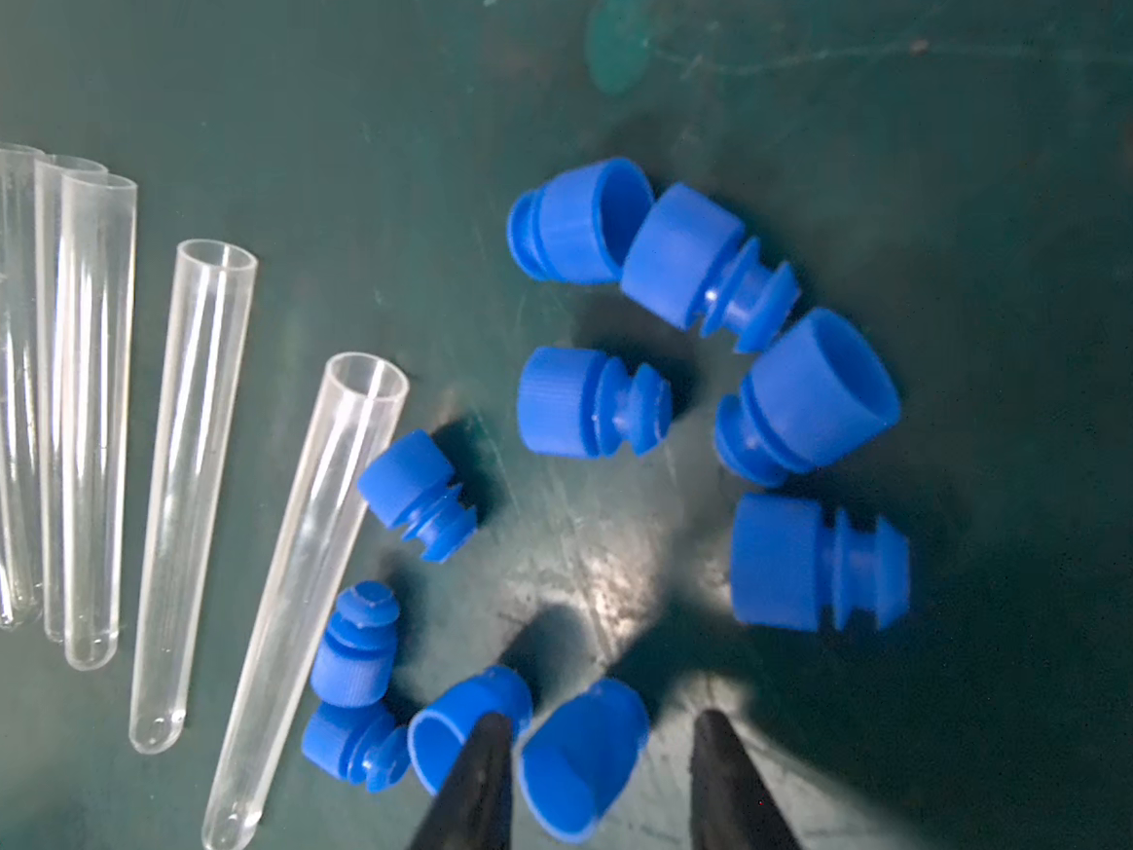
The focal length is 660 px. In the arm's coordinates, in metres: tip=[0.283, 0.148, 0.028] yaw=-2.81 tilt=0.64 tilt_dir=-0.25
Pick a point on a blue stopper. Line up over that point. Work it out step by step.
Blue stopper: pixel (817, 396)
Going straight down, the gripper lands at: (654, 685)
Offset right in the picture ≈ 0.028 m
Offset up in the picture ≈ 0.052 m
Picture right, in the arm's axes = (cos(yaw), sin(yaw)) = (cos(-2.81), sin(-2.81)) = (-0.946, -0.326)
Picture up, in the arm's axes = (-sin(yaw), cos(yaw)) = (0.326, -0.946)
Move = offset right × picture right + offset up × picture up = 0.028 × (-0.946, -0.326) + 0.052 × (0.326, -0.946) = (-0.010, -0.058) m
Target = tip + move = (0.283, 0.148) + (-0.010, -0.058) = (0.273, 0.090) m
Distance to move = √((-0.010)² + (-0.058)²) = 0.059 m
Lined up before moving (within 0.02 m)? 0.059 ≥ 0.02, so no
